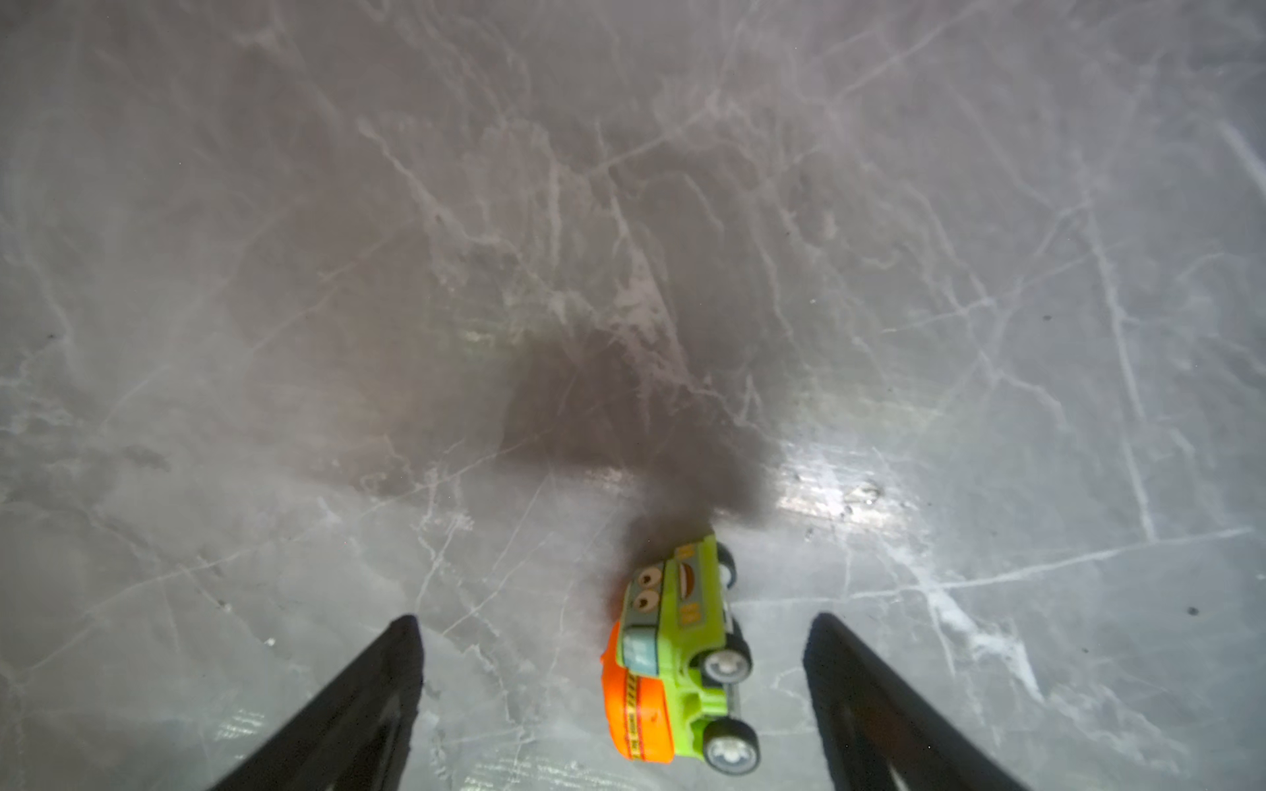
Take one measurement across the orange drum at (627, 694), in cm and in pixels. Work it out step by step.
Actual size: about 1.5 cm
Opposite edges: (605, 698), (663, 689)
Size in pixels = sqrt((663 - 605)^2 + (698 - 689)^2) = 59 px
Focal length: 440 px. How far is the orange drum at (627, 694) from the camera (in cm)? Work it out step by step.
Distance from the camera = focal length * actual size / size in pixels = 440 * 1.5 / 59 = 11.2 cm
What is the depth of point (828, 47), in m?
0.083
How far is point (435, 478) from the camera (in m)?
0.119
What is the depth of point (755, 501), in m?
0.114
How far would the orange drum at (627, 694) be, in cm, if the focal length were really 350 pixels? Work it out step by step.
Distance from the camera = focal length * actual size / size in pixels = 350 * 1.5 / 59 = 8.9 cm
